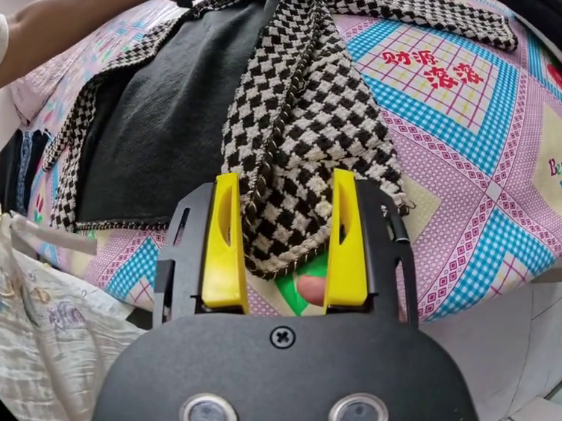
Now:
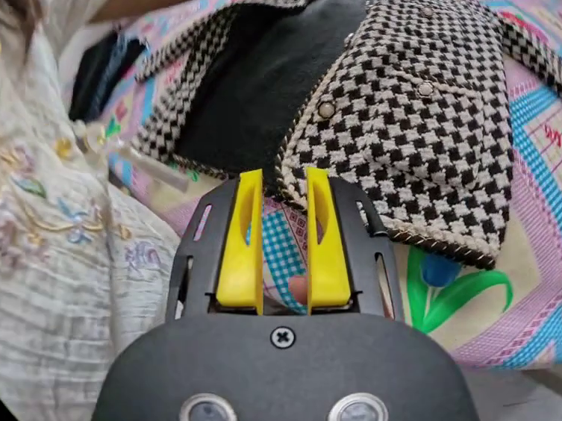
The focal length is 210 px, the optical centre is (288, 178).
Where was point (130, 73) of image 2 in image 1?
[39, 166]
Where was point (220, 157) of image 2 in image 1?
[100, 210]
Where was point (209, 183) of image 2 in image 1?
[98, 235]
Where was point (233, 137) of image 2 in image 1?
[105, 191]
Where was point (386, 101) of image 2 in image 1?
moved
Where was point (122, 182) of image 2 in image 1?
[52, 260]
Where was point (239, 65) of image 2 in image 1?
[106, 129]
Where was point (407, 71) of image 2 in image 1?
moved
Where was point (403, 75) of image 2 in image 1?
moved
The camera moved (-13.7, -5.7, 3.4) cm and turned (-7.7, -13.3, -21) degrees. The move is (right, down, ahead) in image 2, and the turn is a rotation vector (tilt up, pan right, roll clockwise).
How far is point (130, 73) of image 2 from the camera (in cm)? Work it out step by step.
Match in image 1: (39, 166)
Lens distortion: too large to triangulate
Depth ≈ 56.7 cm
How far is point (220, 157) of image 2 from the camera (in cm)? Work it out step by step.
Match in image 1: (100, 210)
Lens distortion: too large to triangulate
Depth ≈ 28.9 cm
